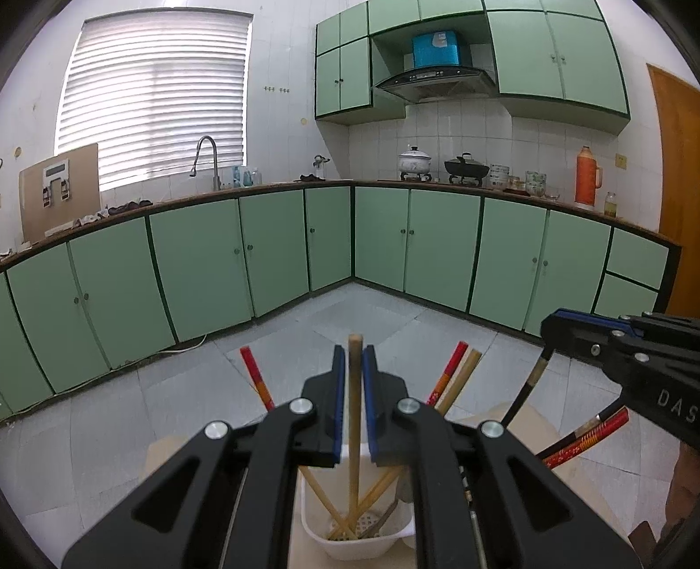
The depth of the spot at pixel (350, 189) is 1879mm.
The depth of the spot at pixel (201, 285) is 1255mm.
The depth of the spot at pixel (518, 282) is 1262mm.
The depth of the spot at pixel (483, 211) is 1293mm.
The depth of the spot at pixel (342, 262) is 2030mm.
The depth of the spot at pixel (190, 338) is 1277mm.
